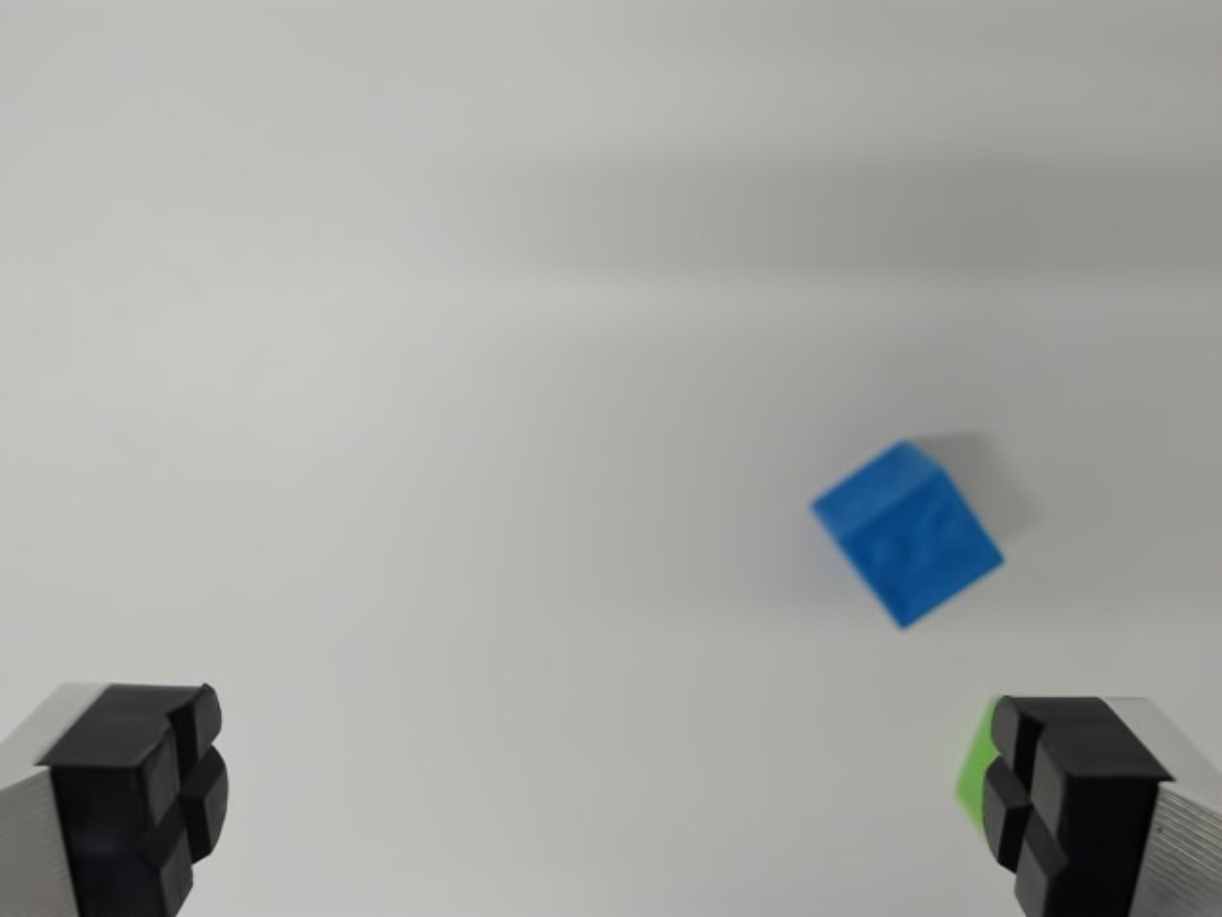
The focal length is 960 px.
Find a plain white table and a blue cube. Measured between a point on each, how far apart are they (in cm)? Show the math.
Plain white table: at (478, 344), depth ≈ 44.5 cm
Blue cube: at (907, 532), depth ≈ 42.0 cm
Offset across the image ≈ 20.8 cm
Depth offset = 44.5 - 42.0 = 2.5 cm
Total distance = √(offset across the image² + depth offset²) = √(20.8² + 2.5²) = 20.9 cm
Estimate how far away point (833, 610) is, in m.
0.48
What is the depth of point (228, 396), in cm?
44.8
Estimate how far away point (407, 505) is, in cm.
46.2
